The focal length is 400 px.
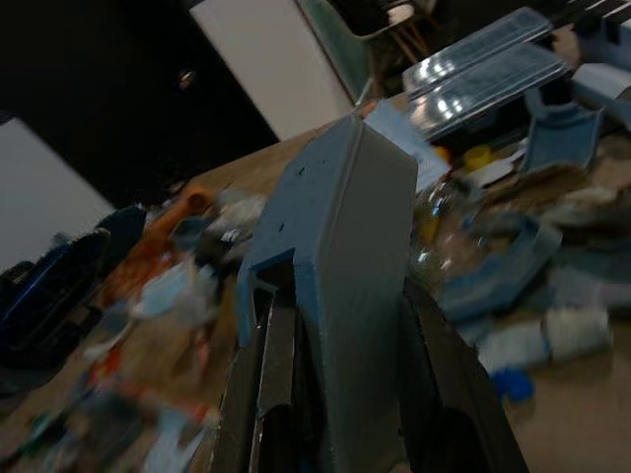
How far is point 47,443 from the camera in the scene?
37.1 cm

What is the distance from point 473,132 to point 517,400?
235 millimetres

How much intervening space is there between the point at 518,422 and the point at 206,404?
0.21m

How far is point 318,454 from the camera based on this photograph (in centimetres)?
7.7

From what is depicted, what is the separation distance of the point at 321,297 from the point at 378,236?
2.5 cm

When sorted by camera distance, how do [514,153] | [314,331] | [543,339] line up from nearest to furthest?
[314,331], [543,339], [514,153]

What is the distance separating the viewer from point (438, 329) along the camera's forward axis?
8.0cm

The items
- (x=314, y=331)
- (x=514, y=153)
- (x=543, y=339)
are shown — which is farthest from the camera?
(x=514, y=153)

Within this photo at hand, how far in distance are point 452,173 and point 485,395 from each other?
0.29 m

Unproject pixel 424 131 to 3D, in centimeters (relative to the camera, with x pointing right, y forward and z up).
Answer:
(9.7, 35.9, 8.8)

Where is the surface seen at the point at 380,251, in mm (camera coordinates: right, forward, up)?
(15, 94, -5)

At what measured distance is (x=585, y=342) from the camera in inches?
7.67

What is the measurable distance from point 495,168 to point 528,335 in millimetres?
162

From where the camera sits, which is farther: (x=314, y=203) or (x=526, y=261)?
(x=526, y=261)

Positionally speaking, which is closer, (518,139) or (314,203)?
(314,203)

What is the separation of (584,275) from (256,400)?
20.7 centimetres

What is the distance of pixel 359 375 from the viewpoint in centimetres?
8.0

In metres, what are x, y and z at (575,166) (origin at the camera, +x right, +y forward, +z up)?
(0.162, 0.251, 0.040)

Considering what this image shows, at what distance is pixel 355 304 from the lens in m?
0.08

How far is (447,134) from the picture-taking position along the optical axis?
0.35 meters

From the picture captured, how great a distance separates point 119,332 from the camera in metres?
0.46

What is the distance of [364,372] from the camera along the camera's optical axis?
8.1 cm

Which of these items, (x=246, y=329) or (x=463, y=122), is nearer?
(x=246, y=329)
